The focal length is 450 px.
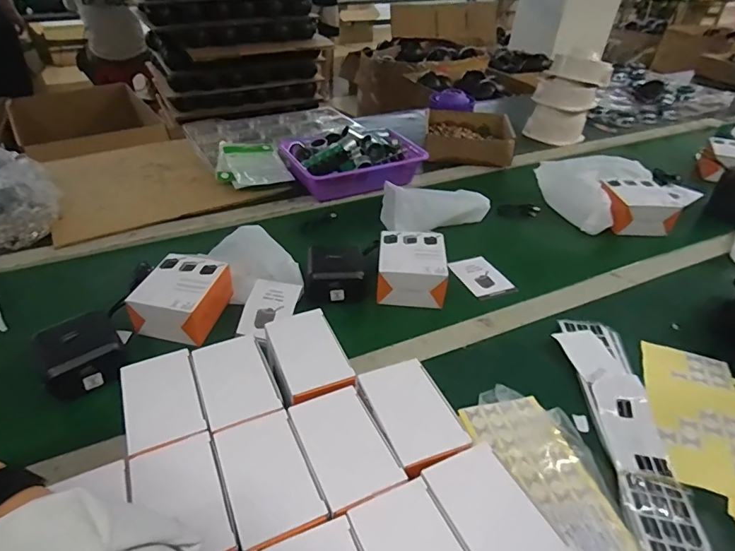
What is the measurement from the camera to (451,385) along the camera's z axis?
552 millimetres

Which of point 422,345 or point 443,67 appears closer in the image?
point 422,345

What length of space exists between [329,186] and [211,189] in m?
0.250

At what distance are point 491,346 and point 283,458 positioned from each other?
35.6 centimetres

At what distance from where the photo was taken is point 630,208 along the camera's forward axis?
86.7 centimetres

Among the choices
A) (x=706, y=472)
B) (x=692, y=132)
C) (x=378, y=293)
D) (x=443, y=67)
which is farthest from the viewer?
(x=443, y=67)

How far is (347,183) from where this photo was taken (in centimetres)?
91.4

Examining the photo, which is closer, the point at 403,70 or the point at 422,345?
the point at 422,345

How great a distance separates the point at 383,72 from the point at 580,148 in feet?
4.858

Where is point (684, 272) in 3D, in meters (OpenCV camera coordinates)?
(0.516, -0.006, 0.783)

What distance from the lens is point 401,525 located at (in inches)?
12.54

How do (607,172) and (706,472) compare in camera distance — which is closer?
(706,472)

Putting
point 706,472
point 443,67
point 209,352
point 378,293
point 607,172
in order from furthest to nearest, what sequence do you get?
point 443,67, point 607,172, point 378,293, point 706,472, point 209,352

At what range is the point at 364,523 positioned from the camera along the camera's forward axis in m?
0.317

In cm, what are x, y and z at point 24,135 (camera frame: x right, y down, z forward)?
(-125.0, -51.2, 155.3)

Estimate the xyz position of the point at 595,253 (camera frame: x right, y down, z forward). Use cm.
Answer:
(42.8, -4.3, 89.2)

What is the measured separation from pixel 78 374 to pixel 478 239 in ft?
2.411

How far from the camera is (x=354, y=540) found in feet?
1.009

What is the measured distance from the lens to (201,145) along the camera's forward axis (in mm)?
1083

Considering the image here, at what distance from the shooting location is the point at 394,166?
0.938 m

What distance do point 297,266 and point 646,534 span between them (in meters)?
0.490

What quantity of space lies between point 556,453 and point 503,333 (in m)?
0.188

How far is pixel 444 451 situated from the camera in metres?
0.363
